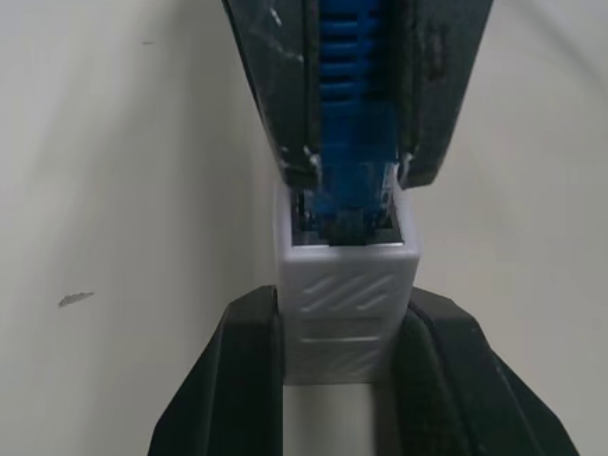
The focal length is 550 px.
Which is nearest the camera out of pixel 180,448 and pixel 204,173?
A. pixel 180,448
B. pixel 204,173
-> A.
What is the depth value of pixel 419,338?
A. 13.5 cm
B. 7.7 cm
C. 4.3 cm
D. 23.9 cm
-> B.
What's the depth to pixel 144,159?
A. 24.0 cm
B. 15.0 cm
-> B.
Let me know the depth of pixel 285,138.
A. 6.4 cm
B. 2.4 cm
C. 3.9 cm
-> A.
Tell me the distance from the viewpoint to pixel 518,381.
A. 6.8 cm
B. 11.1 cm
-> A.
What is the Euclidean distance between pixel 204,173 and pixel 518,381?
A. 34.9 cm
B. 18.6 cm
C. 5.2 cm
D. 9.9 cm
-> D.
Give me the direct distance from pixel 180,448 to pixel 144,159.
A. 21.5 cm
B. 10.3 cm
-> B.
